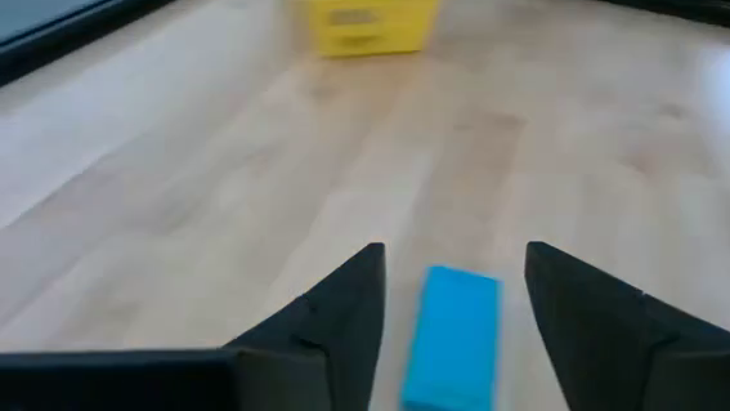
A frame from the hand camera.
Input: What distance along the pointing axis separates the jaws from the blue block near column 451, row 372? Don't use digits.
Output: Three centimetres.
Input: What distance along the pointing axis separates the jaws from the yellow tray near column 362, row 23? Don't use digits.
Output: Twenty-six centimetres.
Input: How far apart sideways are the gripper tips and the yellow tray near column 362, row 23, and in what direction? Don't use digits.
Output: Five centimetres to the left.
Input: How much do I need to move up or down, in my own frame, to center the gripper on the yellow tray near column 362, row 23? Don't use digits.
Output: Six centimetres up.
